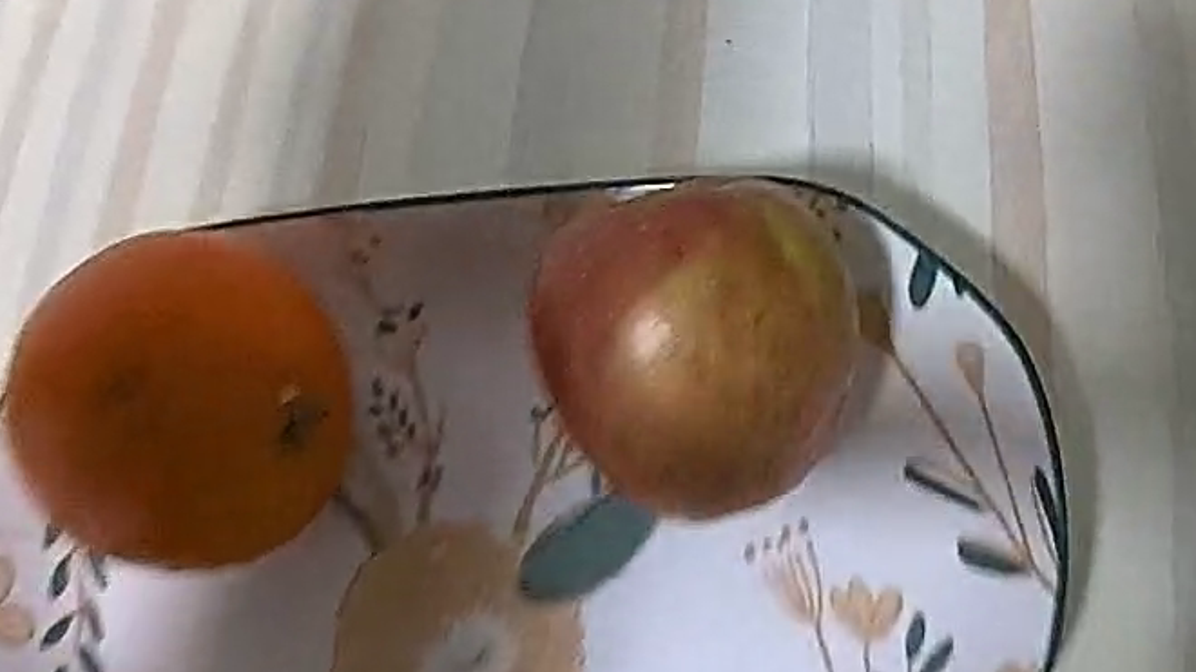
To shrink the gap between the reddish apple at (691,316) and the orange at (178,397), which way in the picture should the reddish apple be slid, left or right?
Left.
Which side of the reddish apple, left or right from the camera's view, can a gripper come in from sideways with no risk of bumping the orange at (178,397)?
Right.
